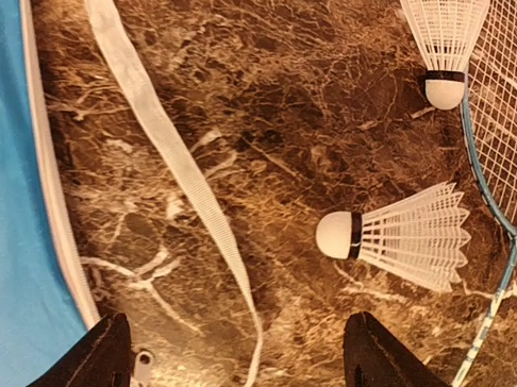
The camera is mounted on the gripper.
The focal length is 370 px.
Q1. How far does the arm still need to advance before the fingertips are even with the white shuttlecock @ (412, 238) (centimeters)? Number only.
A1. 7.1

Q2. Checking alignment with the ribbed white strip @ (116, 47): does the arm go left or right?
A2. left

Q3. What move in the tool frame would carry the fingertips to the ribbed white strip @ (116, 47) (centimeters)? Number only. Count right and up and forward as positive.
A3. (-7.3, 5.3, 14.9)

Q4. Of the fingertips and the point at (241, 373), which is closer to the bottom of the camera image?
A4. The point at (241, 373).

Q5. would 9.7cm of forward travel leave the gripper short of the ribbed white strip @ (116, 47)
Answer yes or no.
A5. Yes.

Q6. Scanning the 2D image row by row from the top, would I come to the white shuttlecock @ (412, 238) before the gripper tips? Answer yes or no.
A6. Yes.

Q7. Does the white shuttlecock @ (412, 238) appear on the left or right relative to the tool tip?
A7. right

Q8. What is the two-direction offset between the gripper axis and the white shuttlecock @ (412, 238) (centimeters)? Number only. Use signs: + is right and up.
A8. (9.0, -2.8)

